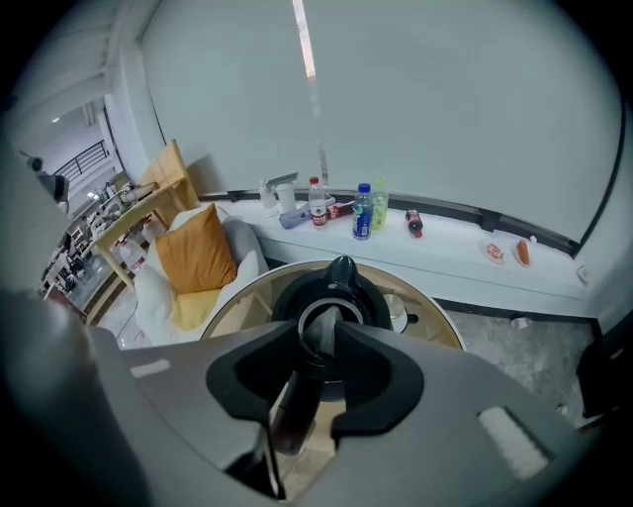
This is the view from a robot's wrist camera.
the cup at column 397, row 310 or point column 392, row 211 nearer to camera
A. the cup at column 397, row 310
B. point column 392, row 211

A

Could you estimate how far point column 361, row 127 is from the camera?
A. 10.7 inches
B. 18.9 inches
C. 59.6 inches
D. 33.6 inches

B

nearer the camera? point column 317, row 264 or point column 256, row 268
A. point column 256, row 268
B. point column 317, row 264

B

